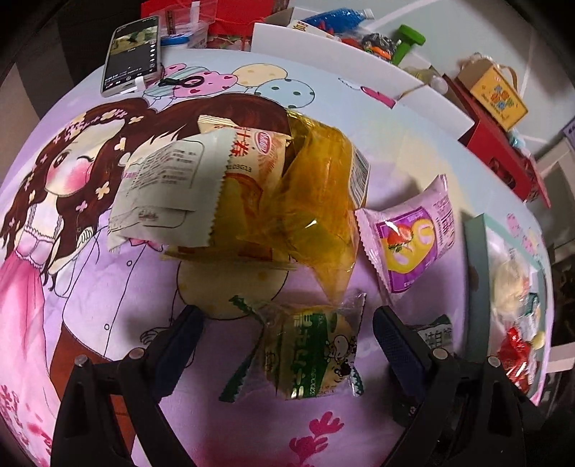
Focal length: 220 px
Prompt: What depth would a depth sensor at the camera report for the surface at (219, 175)? Use a full sentence.
Response: From the viewpoint of this photo, the surface at (219, 175) is 92 mm away.

Prompt: Camera-to-surface at (263, 315) range? Use a full sentence.
Response: In this image, the depth of the surface at (263, 315) is roughly 101 mm.

Prompt: Between the surface at (355, 205) and the surface at (219, 175), what's the distance? Use a full sentence.
Response: The distance separating the surface at (355, 205) and the surface at (219, 175) is roughly 71 mm.

Prompt: Which lies at the greater depth: the surface at (456, 175) or the surface at (355, 205)? Use a full sentence.
Response: Comparing how far the surface at (456, 175) and the surface at (355, 205) are from the camera, the farther is the surface at (456, 175).

